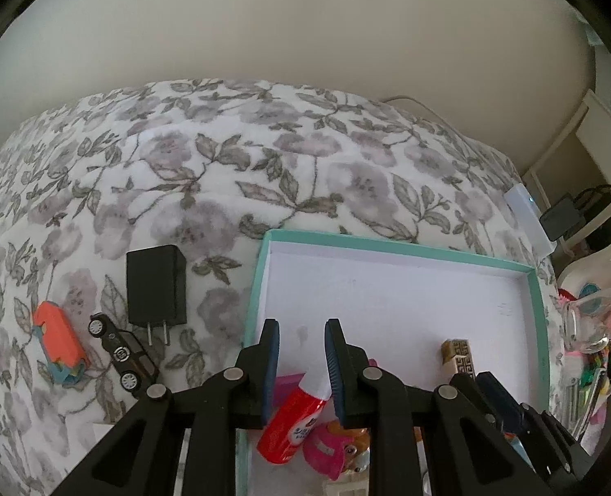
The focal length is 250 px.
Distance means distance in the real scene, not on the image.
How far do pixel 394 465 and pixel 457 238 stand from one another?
0.25 metres

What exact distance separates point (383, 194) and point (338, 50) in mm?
265

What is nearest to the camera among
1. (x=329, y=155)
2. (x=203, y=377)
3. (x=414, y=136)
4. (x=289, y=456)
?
(x=289, y=456)

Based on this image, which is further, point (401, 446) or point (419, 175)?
point (419, 175)

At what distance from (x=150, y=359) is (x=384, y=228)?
216 mm

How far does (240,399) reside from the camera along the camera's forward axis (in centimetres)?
6.7

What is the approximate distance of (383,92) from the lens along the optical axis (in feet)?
1.16

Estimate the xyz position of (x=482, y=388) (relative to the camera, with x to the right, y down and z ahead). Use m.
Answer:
(0.127, 0.097, 0.124)

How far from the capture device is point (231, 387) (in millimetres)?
68

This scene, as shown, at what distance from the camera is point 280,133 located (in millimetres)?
263

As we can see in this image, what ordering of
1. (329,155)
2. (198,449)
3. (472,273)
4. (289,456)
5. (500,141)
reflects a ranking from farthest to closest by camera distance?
(500,141) → (329,155) → (472,273) → (289,456) → (198,449)

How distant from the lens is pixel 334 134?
0.902ft

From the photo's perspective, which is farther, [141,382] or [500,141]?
[500,141]

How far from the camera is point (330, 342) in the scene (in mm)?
100

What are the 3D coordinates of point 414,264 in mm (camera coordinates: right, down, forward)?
(92, 13, 199)

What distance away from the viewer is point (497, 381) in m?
0.12

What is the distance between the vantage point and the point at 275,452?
108 millimetres

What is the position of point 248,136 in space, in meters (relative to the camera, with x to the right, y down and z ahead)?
(-0.063, -0.124, 0.254)

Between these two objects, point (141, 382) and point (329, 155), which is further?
point (329, 155)

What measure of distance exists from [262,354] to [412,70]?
0.44 metres

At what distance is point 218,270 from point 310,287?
2.78 inches

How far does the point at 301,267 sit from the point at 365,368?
0.12 metres

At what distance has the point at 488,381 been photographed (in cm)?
12.2
